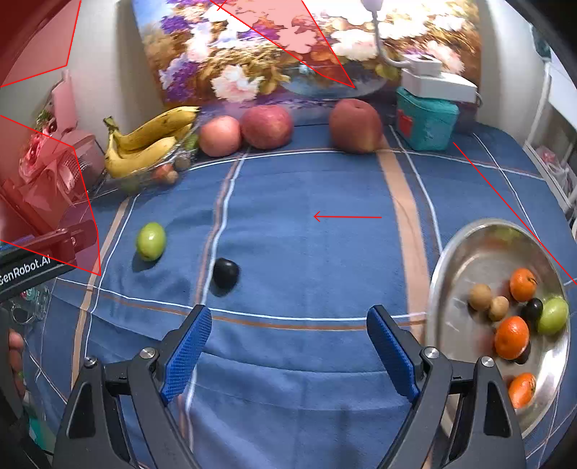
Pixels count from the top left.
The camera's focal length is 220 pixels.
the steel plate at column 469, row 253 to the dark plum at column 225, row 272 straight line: 240mm.
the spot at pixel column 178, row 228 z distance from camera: 258mm.
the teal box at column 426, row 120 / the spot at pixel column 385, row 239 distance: 188mm.
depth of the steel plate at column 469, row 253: 164mm.
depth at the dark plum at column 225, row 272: 197mm.
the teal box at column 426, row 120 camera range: 219mm.
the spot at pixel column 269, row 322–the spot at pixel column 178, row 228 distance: 169mm.
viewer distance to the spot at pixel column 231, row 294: 202mm.
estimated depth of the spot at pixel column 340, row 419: 131mm.
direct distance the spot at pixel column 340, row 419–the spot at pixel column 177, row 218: 288mm.
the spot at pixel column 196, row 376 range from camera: 165mm.
